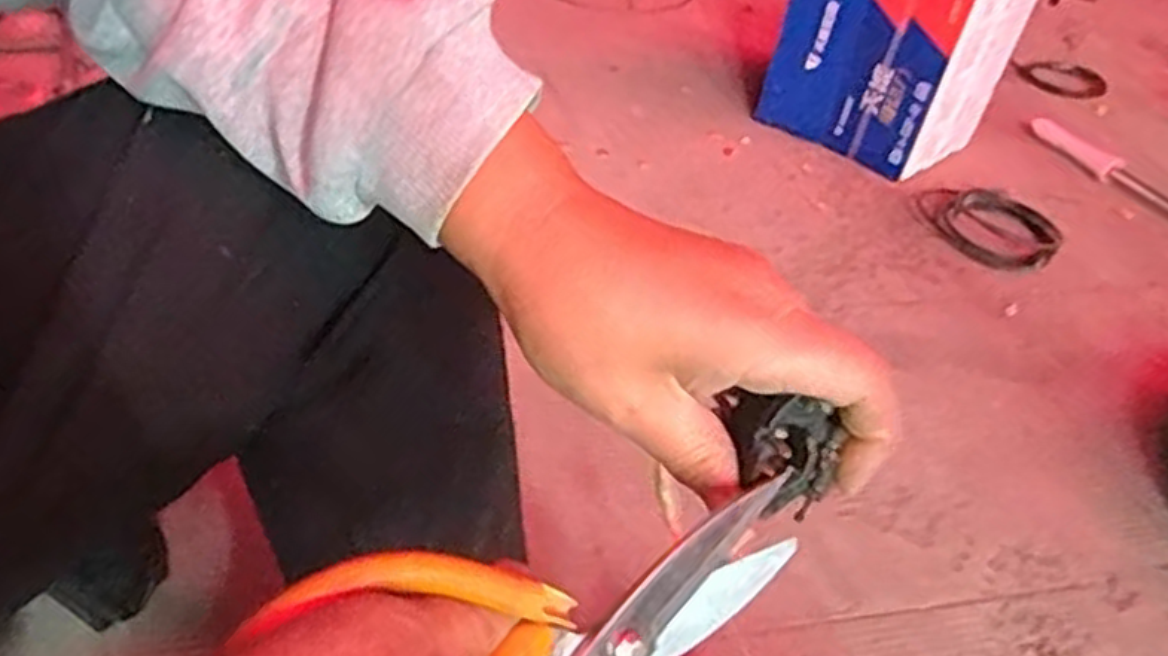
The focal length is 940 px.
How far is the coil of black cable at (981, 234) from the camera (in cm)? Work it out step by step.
Endpoints: (922, 193), (1051, 260)
Actual size ≈ 18.1 cm
Size in the image = √((1051 - 922)² + (260 - 193)²) = 145 px
Distance from the camera = focal length × actual size / size in the image = 940 × 18.1 / 145 = 117.3 cm
